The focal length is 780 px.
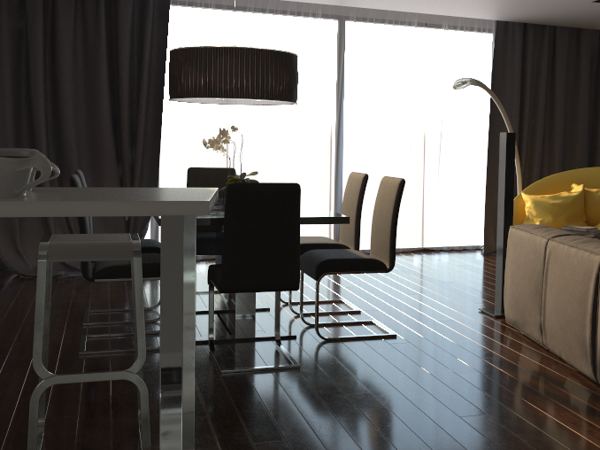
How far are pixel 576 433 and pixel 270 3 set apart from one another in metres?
5.60

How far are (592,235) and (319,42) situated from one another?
3.66 m

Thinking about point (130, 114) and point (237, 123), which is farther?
point (237, 123)

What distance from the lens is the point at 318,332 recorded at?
15.2ft

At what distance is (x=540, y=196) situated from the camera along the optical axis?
277 inches

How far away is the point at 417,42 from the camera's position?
8.27m

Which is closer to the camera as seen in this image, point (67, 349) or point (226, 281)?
point (226, 281)

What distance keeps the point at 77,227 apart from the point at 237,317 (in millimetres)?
3016

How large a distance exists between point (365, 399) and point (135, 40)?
4.72 m

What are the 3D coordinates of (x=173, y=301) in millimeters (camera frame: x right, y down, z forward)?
(-345, 208, 2168)

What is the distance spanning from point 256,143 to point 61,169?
6.11 feet

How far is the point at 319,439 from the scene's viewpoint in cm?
311

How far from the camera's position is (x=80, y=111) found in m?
7.08

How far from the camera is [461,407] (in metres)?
3.48

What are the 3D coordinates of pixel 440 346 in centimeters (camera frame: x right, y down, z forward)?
(82, 71, 452)

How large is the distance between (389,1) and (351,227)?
2710 millimetres

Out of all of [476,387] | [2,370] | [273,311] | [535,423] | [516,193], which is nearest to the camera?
[535,423]

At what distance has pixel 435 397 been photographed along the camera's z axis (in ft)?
11.9

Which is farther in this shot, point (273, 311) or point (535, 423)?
point (273, 311)

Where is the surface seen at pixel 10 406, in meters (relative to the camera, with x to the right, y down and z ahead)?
(-1.25, 0.78, 3.51)

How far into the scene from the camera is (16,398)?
3.62m

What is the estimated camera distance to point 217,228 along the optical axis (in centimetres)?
536

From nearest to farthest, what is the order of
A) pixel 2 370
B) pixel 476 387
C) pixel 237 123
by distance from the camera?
pixel 476 387, pixel 2 370, pixel 237 123
